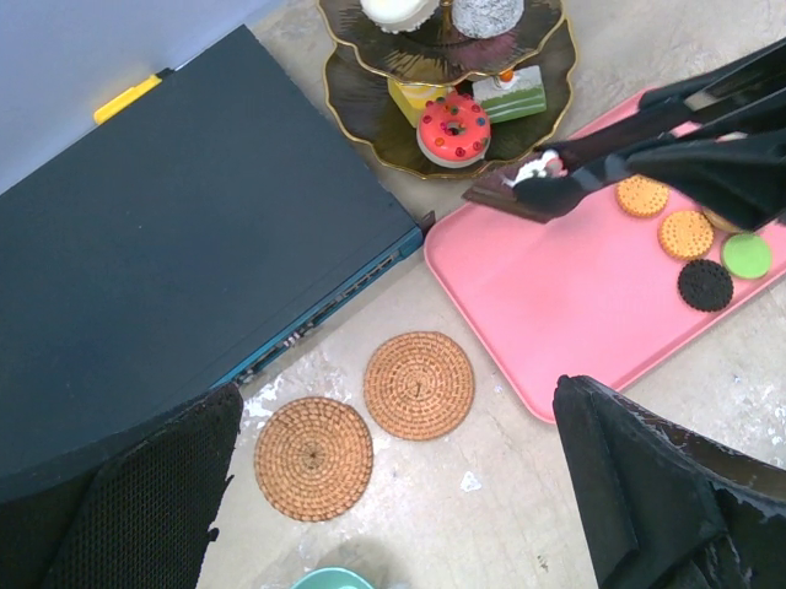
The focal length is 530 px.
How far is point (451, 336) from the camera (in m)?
0.49
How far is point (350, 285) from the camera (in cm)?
46.6
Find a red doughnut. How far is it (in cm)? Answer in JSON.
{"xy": [453, 131], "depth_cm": 48.2}
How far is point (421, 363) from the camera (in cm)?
48.0
